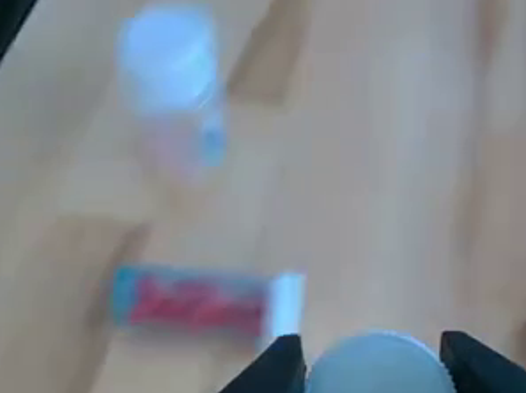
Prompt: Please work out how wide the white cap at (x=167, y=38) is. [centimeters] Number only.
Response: 3.3

